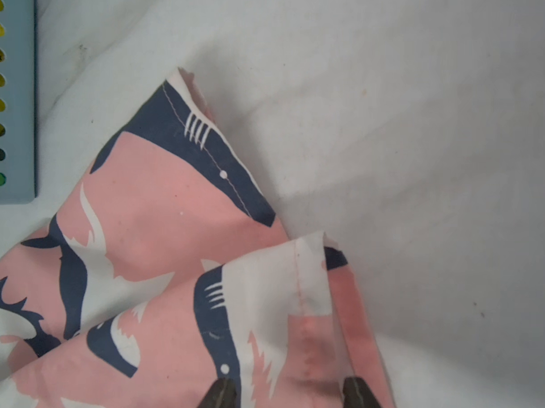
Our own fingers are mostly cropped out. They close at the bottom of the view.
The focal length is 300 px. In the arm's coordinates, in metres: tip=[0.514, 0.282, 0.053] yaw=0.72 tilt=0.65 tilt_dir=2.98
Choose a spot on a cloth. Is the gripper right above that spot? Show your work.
Cloth: at (176, 272)
Going straight down, the gripper lands at: (326, 358)
Error right in the picture ~ -0.072 m
Error up in the picture ~ 0.030 m
Picture right, in the arm's axes = (cos(yaw), sin(yaw)) = (cos(0.72), sin(0.72)) = (0.752, 0.659)
Picture up, in the arm's axes = (-sin(yaw), cos(yaw)) = (-0.659, 0.752)
Move = error right * picture right + error up * picture up = -0.072 * (0.752, 0.659) + 0.030 * (-0.659, 0.752) = (-0.074, -0.025) m
Target = tip + move = (0.514, 0.282) + (-0.074, -0.025) = (0.440, 0.257) m
Length of the move = sqrt((-0.074)**2 + (-0.025)**2) = 0.078 m
Lined up (within 0.02 m)? 0.078 >= 0.02, so no
